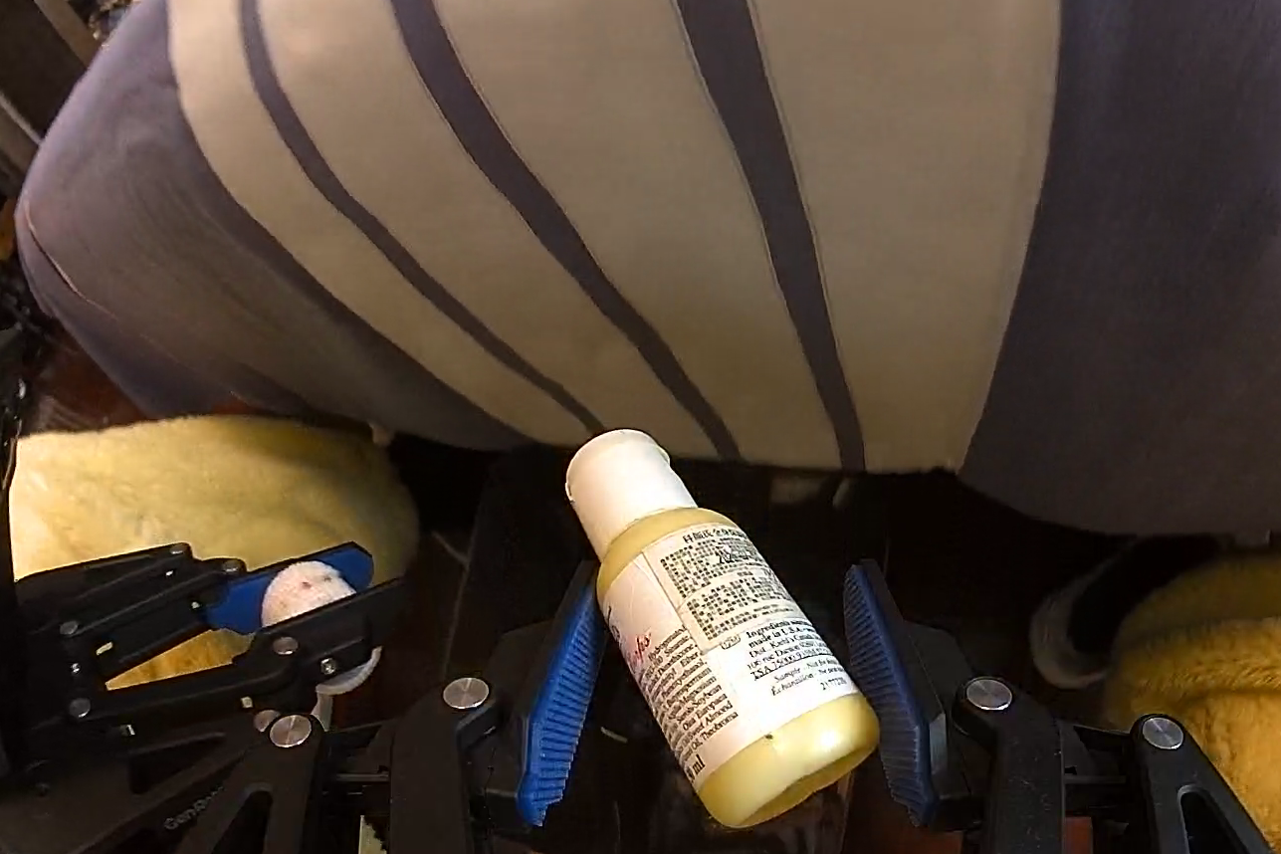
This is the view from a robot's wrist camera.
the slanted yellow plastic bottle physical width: 1.1 inches
